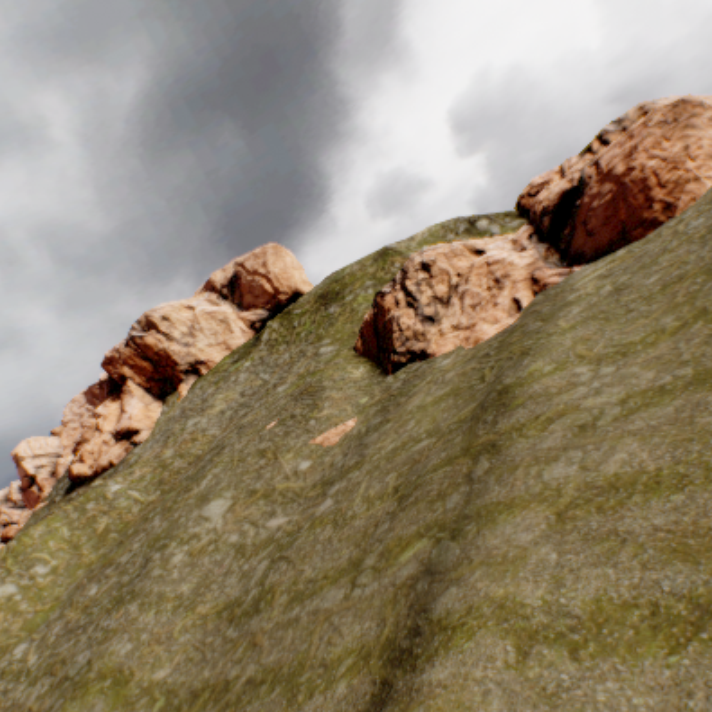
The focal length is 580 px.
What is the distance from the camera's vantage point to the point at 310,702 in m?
11.4

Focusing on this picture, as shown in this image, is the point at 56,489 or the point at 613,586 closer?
the point at 613,586

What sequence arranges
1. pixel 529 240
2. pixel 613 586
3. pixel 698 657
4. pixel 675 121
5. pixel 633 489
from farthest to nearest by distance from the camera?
1. pixel 529 240
2. pixel 675 121
3. pixel 633 489
4. pixel 613 586
5. pixel 698 657

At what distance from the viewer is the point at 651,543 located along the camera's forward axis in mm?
9276

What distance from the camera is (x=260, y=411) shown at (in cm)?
4007

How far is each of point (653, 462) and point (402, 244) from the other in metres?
51.2

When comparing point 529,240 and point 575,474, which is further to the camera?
point 529,240

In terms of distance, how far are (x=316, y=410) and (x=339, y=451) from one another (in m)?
7.17

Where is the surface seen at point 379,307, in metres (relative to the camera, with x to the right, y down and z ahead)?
(1.46, -3.14, 38.47)

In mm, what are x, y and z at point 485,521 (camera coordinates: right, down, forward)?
(2779, 3620, 12530)

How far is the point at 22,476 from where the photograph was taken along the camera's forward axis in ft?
230

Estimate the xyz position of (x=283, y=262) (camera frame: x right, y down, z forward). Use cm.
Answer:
(-875, -1100, 6863)

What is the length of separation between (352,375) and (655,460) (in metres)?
26.0

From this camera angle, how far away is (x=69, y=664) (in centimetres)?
2195

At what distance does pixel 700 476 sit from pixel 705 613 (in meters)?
3.04

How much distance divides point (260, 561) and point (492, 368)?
11.4 m

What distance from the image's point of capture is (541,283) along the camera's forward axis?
29.2 m

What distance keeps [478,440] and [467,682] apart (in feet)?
28.0

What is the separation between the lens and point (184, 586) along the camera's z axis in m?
22.5

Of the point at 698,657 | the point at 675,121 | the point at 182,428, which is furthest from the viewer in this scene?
the point at 182,428

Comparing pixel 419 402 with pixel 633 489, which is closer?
pixel 633 489

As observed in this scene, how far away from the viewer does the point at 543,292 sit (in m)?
28.2

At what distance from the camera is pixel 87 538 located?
3472 centimetres
